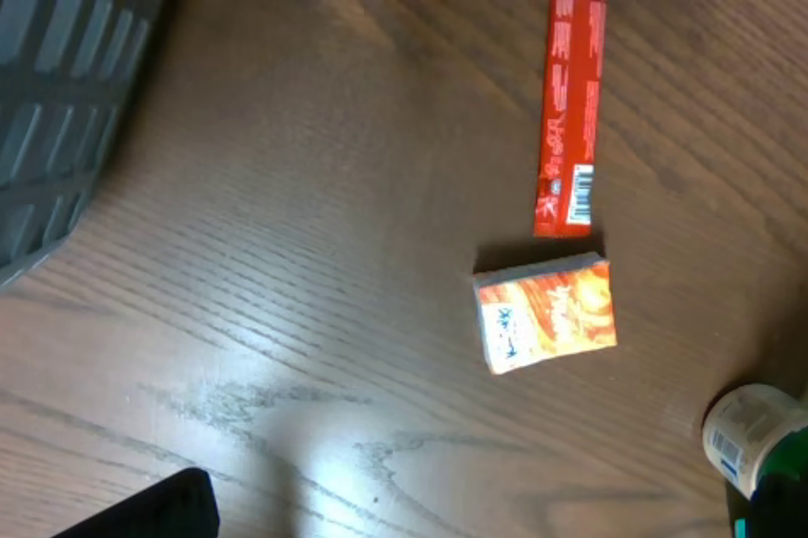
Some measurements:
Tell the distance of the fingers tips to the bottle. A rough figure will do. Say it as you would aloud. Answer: twenty-eight centimetres
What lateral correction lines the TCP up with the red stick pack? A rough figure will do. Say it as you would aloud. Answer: right five centimetres
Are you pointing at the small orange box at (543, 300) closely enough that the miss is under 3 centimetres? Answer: no
